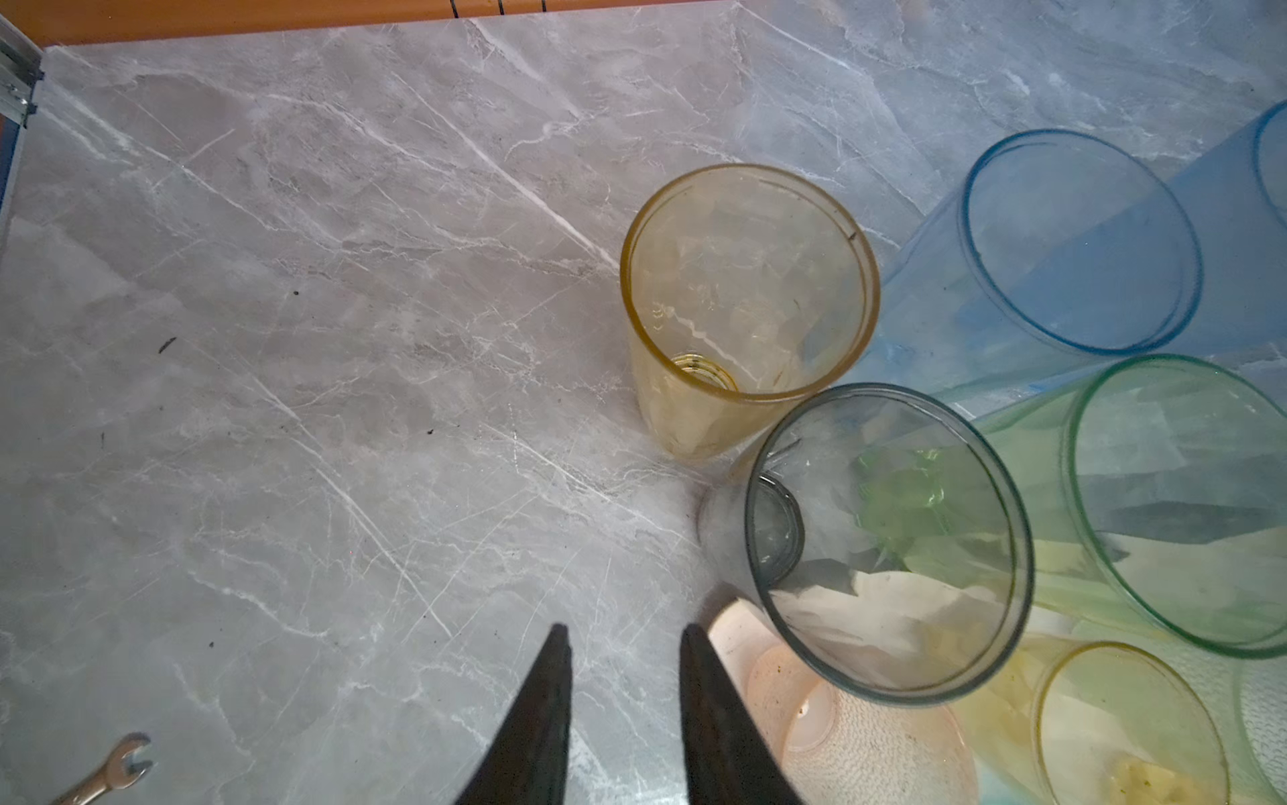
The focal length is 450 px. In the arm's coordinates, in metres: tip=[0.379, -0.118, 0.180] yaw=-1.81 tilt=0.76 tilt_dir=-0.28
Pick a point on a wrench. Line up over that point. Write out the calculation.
Wrench: pixel (111, 770)
Spot straight below the gripper: (611, 585)
Error right in the picture ≈ -0.247 m
Error up in the picture ≈ -0.079 m
Picture right, in the arm's axes = (cos(yaw), sin(yaw)) = (cos(-1.81), sin(-1.81)) = (-0.237, -0.972)
Picture up, in the arm's axes = (-sin(yaw), cos(yaw)) = (0.972, -0.237)
Move = error right × picture right + error up × picture up = -0.247 × (-0.237, -0.972) + (-0.079) × (0.972, -0.237) = (-0.018, 0.259) m
New position = tip + move = (0.379, -0.118) + (-0.018, 0.259) = (0.361, 0.141) m
Distance to move = √((-0.018)² + 0.259²) = 0.260 m
Lined up already (within 0.02 m)? 0.260 ≥ 0.02, so no
